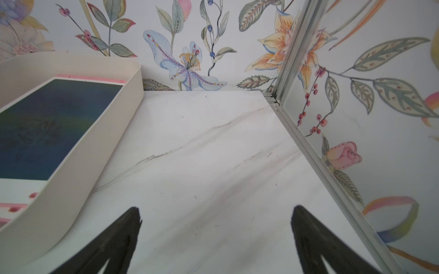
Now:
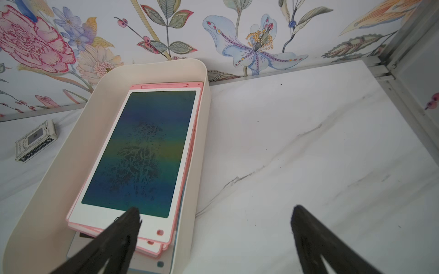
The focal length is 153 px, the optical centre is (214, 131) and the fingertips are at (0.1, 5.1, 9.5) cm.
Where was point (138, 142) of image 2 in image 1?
[43, 116]
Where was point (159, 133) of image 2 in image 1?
[75, 110]
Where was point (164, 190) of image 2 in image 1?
[56, 156]
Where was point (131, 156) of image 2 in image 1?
[27, 127]
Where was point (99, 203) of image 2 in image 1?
out of view
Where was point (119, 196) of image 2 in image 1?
out of view
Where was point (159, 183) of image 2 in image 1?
[53, 150]
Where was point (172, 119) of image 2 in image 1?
[94, 102]
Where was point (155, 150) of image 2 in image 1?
[63, 123]
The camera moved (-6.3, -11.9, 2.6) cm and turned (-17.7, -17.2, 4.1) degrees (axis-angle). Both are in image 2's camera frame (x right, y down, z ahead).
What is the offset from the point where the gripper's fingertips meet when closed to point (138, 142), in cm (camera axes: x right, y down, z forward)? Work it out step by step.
Same point in image 1: (43, 116)
Lens distortion: small
Without the rotation = (43, 116) rotated by (17.7, 17.2, -4.1) degrees = (114, 84)
Parallax in y = 84 - 142 = -58 px
Pixels from centre = 84 - 131 = -47 px
Depth = (focal length * move down - pixels from centre * move ahead) / parallax = (153 * (-11.9) - (-47) * 2.6) / (-58) = (-1820.7 - (-122.2)) / (-58) = -1698.5 / (-58) = 29.3 cm
Right of the camera = (x - centre x) * depth / focal length = (138 - 214) * 29.3 / 153 = -14.6 cm
Down from the camera = (y - centre y) * depth / focal length = (142 - 131) * 29.3 / 153 = 2.1 cm
Offset = (right, down, depth) - fingertips = (-14.6, 2.1, 29.3) - (0.1, 5.1, 9.5) = (-14.7, -3.0, 19.8) cm
Between the fingers? no
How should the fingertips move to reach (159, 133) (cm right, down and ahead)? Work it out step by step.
Same point in image 1: (75, 110)
Lens distortion: small
Without the rotation = (75, 110) rotated by (17.7, 17.2, -4.1) degrees = (133, 75)
Parallax in y = 75 - 133 = -58 px
Pixels from centre = 75 - 131 = -56 px
Depth = (focal length * move down - pixels from centre * move ahead) / parallax = (153 * (-11.9) - (-56) * 2.6) / (-58) = (-1820.7 - (-145.6)) / (-58) = -1675.1 / (-58) = 28.9 cm
Right of the camera = (x - centre x) * depth / focal length = (159 - 214) * 28.9 / 153 = -10.4 cm
Down from the camera = (y - centre y) * depth / focal length = (133 - 131) * 28.9 / 153 = 0.4 cm
Offset = (right, down, depth) - fingertips = (-10.4, 0.4, 28.9) - (0.1, 5.1, 9.5) = (-10.5, -4.7, 19.4) cm
Between the fingers? no
